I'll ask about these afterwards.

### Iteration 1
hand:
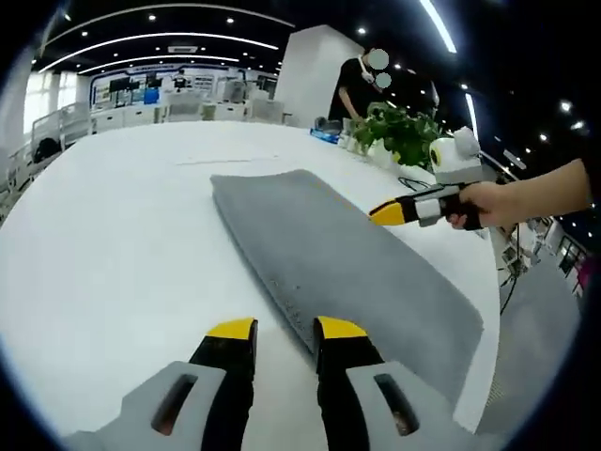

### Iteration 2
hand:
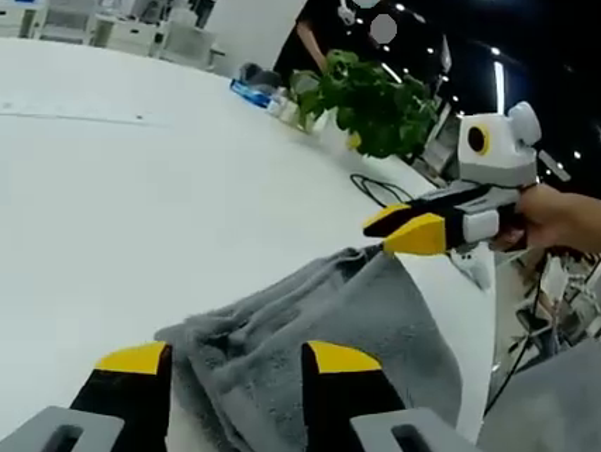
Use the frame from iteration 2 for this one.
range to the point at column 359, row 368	9.1 cm
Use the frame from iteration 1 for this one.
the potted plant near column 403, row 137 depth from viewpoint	61.1 cm
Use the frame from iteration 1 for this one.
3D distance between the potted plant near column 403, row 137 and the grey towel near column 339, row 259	68.7 cm
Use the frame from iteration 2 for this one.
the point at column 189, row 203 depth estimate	27.7 cm
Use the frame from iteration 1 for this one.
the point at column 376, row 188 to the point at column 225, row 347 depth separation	40.1 cm
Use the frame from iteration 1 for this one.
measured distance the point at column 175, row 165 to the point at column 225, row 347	35.0 cm
